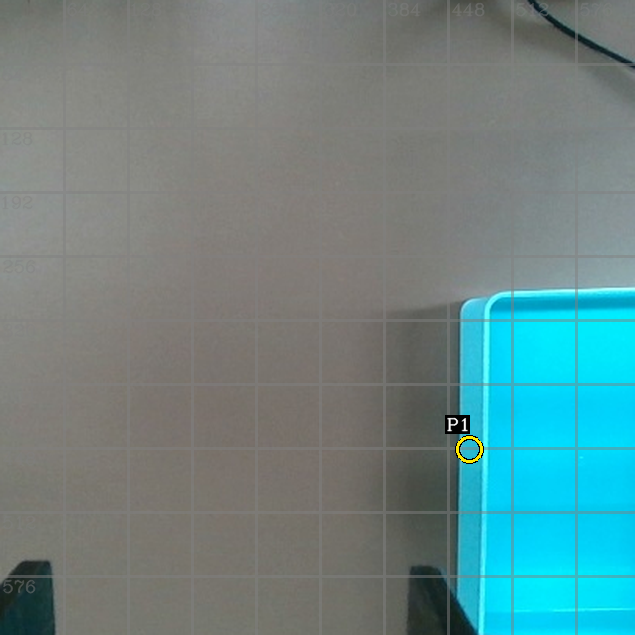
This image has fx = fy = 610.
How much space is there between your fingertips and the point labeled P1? 383 mm away.
